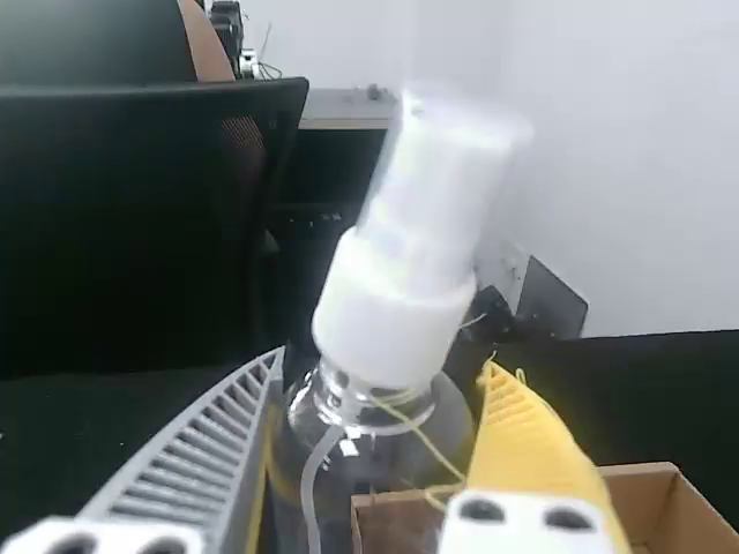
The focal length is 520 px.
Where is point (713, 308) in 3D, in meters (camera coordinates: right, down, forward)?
(0.510, 0.056, 0.753)

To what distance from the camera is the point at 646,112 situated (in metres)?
0.830

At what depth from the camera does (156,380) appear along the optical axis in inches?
15.05

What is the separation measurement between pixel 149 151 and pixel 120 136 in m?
0.031

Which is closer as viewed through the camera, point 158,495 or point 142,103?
point 158,495

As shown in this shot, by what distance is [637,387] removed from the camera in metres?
0.398

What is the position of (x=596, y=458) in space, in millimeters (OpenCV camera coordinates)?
(150, 118, 330)

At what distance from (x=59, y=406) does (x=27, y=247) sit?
28.7 centimetres

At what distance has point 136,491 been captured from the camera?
8.2 cm

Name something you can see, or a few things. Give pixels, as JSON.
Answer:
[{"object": "upright capped bottle", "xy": [397, 312]}]

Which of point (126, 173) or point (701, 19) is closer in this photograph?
point (126, 173)

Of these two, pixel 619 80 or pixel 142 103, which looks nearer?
pixel 142 103

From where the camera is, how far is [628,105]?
2.826 ft

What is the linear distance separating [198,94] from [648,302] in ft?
2.467

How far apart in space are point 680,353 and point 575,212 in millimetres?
624

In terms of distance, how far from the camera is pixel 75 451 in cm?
31.9

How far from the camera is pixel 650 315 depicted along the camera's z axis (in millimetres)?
858

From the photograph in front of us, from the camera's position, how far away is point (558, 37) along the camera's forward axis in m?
1.021
